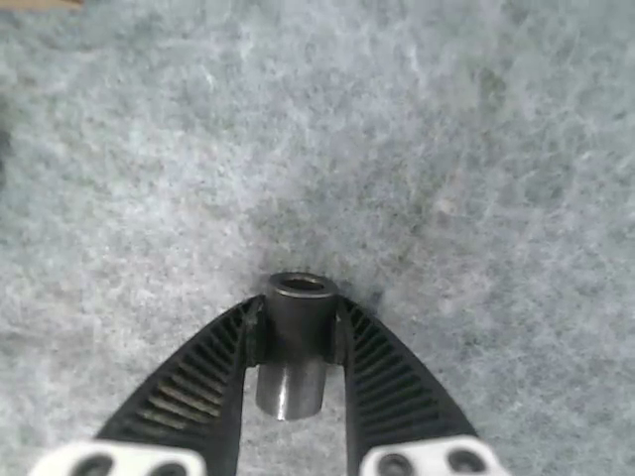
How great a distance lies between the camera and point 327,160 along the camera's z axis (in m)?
0.114

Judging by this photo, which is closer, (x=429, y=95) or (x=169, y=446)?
(x=169, y=446)

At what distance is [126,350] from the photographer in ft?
0.420

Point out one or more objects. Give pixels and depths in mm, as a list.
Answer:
- dark sleeve (295, 342): 112 mm

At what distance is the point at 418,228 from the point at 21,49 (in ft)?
0.352

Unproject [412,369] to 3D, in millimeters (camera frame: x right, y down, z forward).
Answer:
(21, 29, 95)

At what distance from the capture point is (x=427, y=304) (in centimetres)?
12.3

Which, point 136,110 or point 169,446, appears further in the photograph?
point 136,110

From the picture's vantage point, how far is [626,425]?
133mm

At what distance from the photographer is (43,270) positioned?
0.122 meters

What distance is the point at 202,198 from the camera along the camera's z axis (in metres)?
0.117

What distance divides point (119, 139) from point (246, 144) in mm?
32

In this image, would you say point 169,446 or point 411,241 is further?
point 411,241

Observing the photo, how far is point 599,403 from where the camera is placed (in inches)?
5.14

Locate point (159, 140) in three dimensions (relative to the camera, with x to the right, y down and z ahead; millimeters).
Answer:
(-39, -24, 113)

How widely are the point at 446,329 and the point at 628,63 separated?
0.261ft

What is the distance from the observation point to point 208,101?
0.362ft
